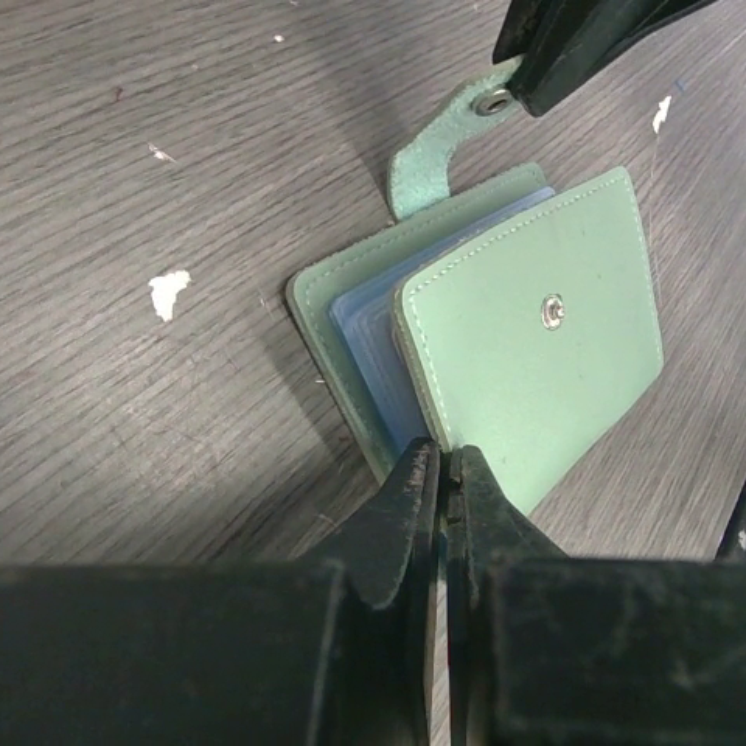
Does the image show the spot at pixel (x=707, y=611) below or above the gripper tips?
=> below
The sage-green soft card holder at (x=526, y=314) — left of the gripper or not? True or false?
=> false
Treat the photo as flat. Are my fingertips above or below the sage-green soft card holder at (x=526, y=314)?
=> below
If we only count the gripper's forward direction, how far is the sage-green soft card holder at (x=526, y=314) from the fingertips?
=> approx. 33 millimetres
